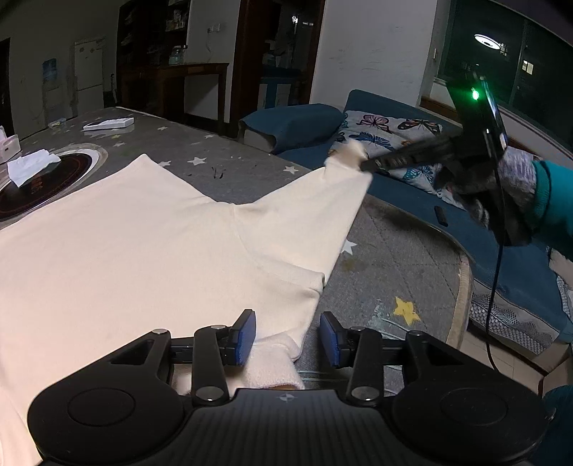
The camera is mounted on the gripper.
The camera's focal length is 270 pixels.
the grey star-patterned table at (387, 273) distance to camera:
8.8 in
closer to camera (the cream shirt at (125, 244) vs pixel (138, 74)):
the cream shirt at (125, 244)
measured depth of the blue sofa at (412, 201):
42.6 in
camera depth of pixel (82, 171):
13.1 in
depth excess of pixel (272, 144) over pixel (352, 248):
37.0 in
